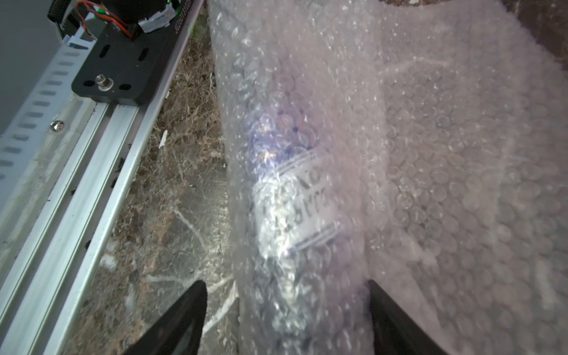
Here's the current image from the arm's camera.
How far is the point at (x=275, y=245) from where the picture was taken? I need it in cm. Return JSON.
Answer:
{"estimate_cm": 8.0}
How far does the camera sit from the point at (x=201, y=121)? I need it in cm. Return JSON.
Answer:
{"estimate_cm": 16.4}
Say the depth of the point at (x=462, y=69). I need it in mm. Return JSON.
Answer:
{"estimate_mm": 162}
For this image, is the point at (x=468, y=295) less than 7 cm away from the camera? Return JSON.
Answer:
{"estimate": false}
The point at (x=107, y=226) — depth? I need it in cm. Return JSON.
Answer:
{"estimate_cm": 14.2}
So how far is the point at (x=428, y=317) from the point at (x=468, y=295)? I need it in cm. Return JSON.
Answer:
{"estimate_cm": 2.7}
